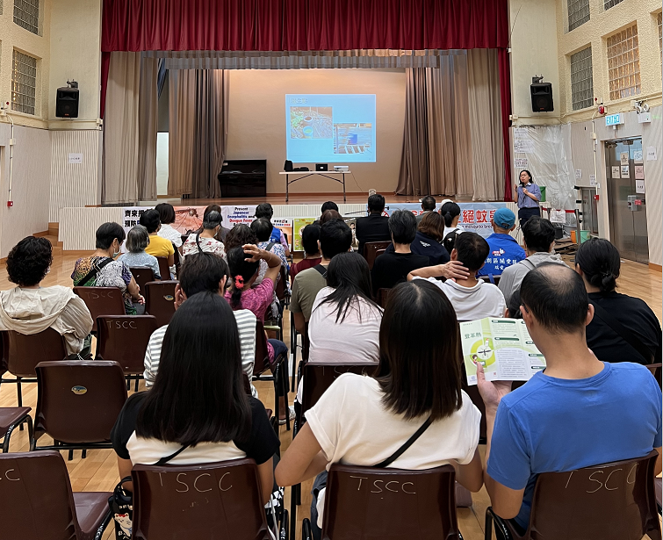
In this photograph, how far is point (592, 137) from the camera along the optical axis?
33.0 feet

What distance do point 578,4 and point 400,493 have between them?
36.9 ft

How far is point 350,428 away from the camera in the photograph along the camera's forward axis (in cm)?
152

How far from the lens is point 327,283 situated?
3.19 meters

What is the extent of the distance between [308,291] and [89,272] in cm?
174

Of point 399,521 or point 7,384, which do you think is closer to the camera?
point 399,521

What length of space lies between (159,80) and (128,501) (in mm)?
15531

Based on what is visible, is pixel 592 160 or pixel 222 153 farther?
pixel 222 153

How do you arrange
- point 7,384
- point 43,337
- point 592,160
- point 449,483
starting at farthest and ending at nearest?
point 592,160
point 7,384
point 43,337
point 449,483

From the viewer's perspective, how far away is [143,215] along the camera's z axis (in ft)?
18.3

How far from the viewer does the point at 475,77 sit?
11.9 metres

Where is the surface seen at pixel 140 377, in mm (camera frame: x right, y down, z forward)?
(-1179, 660, 3645)

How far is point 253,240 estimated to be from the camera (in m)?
4.19

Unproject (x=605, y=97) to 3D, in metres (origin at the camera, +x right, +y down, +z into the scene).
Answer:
(4.51, -2.84, 9.73)

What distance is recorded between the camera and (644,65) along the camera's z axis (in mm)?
8625

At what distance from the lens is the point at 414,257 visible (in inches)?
163

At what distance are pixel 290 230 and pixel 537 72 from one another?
5580 mm

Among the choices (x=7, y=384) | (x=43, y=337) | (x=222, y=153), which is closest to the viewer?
(x=43, y=337)

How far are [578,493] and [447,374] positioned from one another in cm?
46

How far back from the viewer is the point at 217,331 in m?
1.57

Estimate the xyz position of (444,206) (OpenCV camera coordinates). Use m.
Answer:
(1.16, -0.65, 6.08)

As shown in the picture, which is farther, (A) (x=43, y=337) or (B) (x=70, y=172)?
(B) (x=70, y=172)

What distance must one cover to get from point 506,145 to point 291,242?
4.65 m
